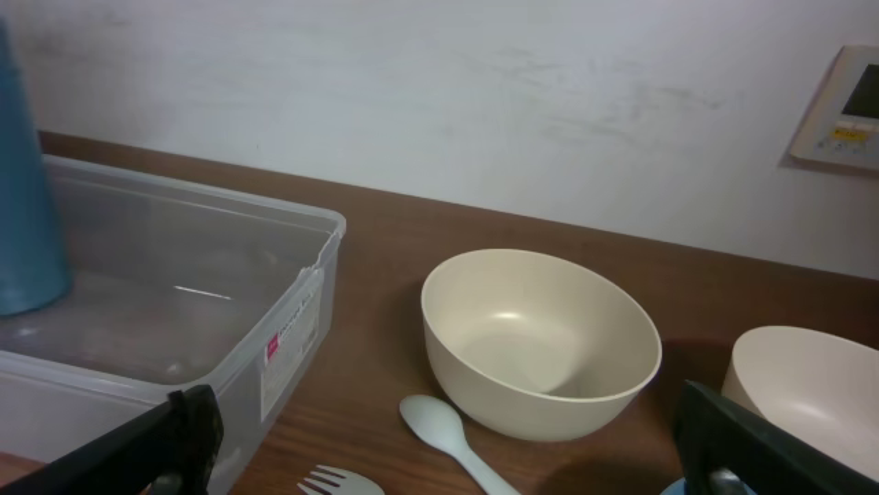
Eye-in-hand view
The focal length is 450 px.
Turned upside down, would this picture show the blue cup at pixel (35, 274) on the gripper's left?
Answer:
No.
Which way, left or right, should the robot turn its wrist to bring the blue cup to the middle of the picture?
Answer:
Left.
